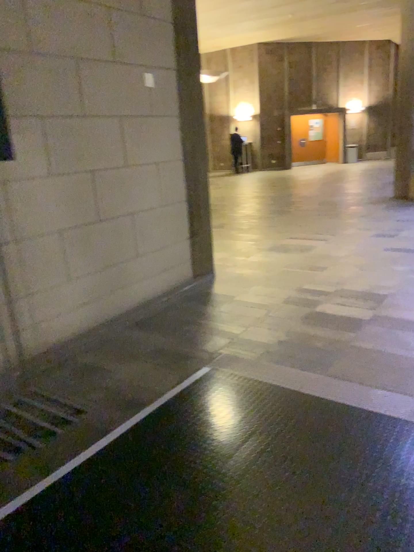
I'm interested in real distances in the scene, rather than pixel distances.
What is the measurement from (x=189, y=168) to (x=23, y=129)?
1.85 metres

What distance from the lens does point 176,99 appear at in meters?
4.38

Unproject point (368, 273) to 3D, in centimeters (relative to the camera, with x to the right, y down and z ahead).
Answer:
(163, 4, 459)

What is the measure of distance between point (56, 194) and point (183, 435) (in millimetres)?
2016

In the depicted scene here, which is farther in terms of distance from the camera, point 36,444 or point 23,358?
point 23,358

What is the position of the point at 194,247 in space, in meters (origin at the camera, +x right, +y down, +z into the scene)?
(-0.13, -0.23, 4.81)

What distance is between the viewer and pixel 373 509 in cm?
171

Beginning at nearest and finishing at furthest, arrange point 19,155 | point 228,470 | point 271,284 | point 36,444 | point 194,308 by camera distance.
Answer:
point 228,470
point 36,444
point 19,155
point 194,308
point 271,284

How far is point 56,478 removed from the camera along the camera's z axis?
192 centimetres

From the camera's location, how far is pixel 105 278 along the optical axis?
386 cm

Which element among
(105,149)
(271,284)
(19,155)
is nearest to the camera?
(19,155)

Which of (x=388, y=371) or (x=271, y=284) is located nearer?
(x=388, y=371)

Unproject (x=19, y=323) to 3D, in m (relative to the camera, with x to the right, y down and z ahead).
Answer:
(-1.31, 0.38, 3.21)

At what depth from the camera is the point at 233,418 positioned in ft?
7.77

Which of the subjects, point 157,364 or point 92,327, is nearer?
point 157,364

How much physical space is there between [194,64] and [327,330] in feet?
9.22

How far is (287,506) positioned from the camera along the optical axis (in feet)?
5.71

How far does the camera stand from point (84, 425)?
248 centimetres

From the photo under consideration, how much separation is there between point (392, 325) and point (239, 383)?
1.41 m

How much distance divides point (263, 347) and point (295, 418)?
915mm

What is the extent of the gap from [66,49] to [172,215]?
1764mm

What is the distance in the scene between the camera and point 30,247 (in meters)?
3.20

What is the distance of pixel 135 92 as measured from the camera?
3910 millimetres
